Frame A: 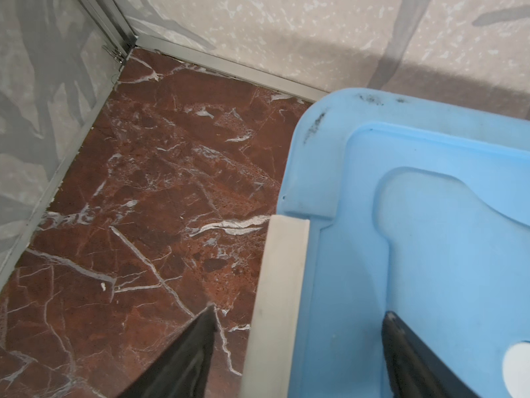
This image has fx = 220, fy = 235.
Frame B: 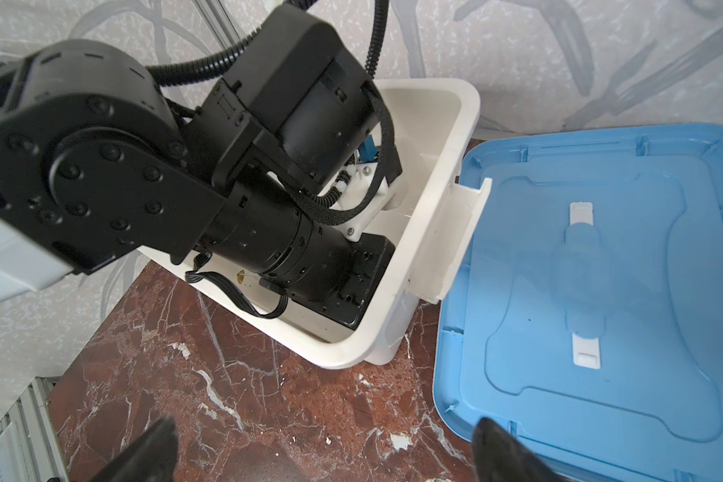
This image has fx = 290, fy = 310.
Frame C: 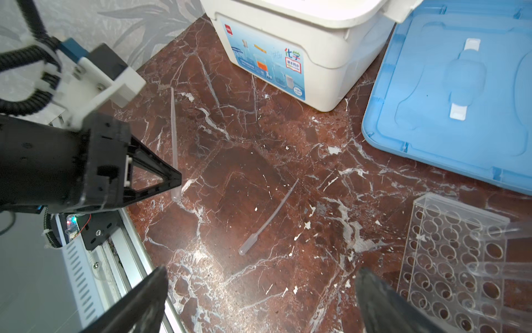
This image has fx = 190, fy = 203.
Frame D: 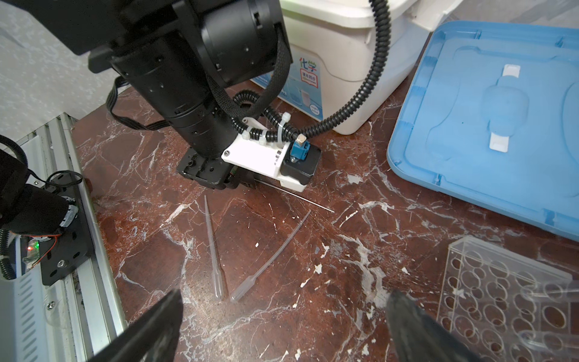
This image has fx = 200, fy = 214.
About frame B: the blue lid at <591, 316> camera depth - 27.4 centimeters
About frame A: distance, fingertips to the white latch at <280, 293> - 1.7 centimeters
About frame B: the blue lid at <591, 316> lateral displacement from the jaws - 25.6 centimeters to the right
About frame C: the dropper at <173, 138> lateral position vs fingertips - 17.9 centimeters to the left
